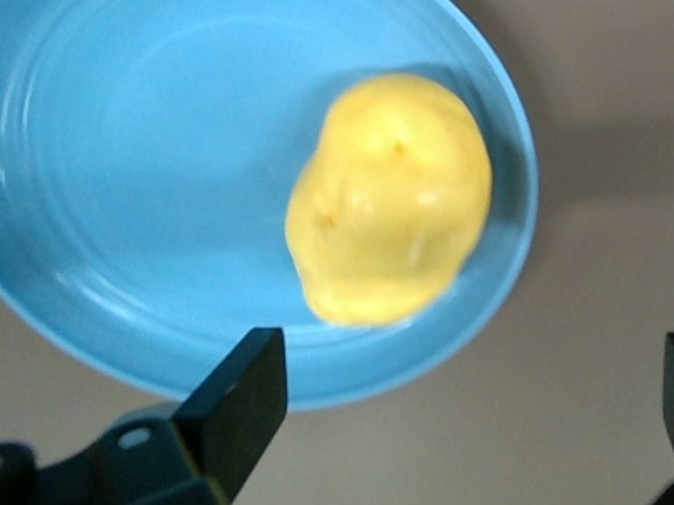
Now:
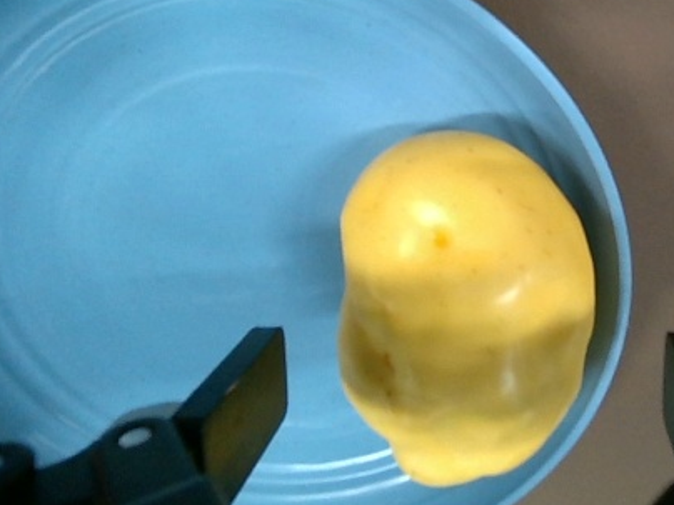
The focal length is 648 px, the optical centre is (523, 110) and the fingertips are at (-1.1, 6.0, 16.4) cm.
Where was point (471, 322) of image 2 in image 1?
[402, 209]
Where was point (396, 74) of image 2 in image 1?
[370, 29]
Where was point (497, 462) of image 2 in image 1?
[382, 311]
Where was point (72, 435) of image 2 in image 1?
[91, 277]
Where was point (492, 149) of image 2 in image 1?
[438, 91]
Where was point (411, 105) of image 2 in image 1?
[379, 53]
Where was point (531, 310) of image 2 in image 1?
[446, 208]
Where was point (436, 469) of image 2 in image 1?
[336, 307]
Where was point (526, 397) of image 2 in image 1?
[418, 268]
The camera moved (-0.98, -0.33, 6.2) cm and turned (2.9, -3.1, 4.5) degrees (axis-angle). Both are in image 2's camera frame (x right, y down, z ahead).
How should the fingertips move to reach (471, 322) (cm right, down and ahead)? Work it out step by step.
Match in image 1: (402, 209)
Lens distortion: small
Without the rotation = (402, 209) rotated by (-2.9, 3.1, -4.5) degrees = (446, 250)
Disparity in y = 250 - 322 = -72 px
Pixels from centre = 250 - 110 = 140 px
Depth = (focal length * move down - pixels from centre * move ahead) / disparity = (648 * (-0.33) - 140 * 6.2) / (-72) = (-213.84 - 868) / (-72) = -1081.84 / (-72) = 15.0 cm
Right of the camera = (x - centre x) * depth / focal length = (471 - 523) * 15.0 / 648 = -1.2 cm
Down from the camera = (y - centre y) * depth / focal length = (322 - 110) * 15.0 / 648 = 4.9 cm
Offset = (right, down, depth) - fingertips = (-1.2, 4.9, 15.0) - (-1.1, 6.0, 16.4) = (-0.1, -1.1, -1.4) cm
Would closing now pinch that exact spot? maybe
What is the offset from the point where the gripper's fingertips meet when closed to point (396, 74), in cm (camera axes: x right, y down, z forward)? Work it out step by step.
Match in image 1: (370, 29)
Lens distortion: small
Without the rotation = (370, 29) rotated by (-2.9, 3.1, -4.5) degrees = (403, 74)
Disparity in x = 403 - 396 = 7 px, too small to triangulate
Estimated depth: about 16.9 cm
Right of the camera = (x - centre x) * depth / focal length = (396 - 523) * 16.9 / 648 = -3.3 cm
Down from the camera = (y - centre y) * depth / focal length = (74 - 110) * 16.9 / 648 = -0.9 cm
Offset = (right, down, depth) - fingertips = (-3.3, -0.9, 16.9) - (-1.1, 6.0, 16.4) = (-2.2, -6.9, 0.5) cm
Would closing now pinch that exact spot? no
